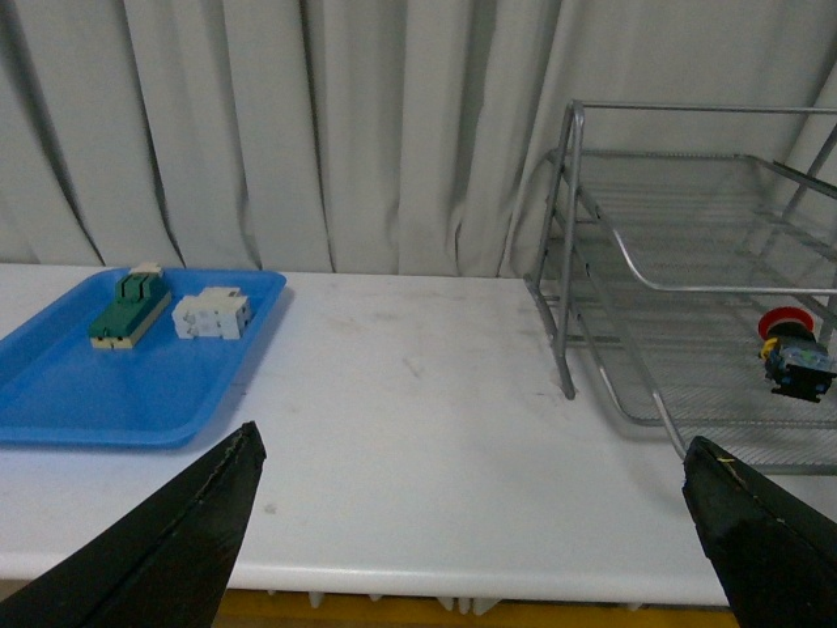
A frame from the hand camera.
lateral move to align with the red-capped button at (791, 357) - right 0.269 m
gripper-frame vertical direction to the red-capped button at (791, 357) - down
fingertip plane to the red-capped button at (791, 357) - 0.241 m
